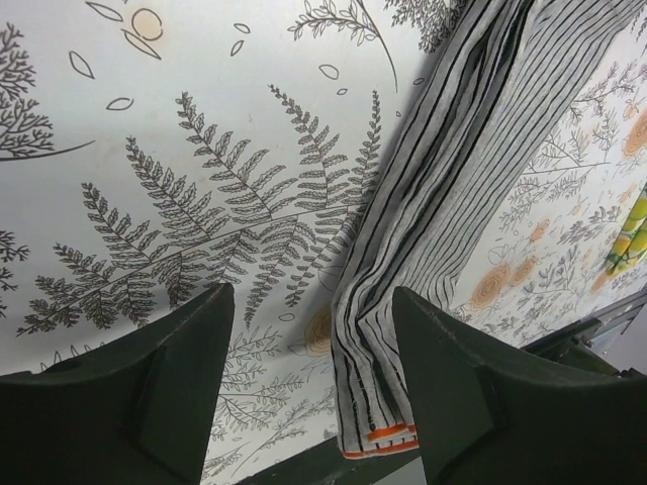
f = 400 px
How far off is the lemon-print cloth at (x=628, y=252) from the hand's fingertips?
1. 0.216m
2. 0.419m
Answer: 2
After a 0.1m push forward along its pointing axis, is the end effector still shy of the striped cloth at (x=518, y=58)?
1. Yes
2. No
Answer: 2
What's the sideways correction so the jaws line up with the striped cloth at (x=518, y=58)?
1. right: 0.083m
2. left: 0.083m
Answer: 1
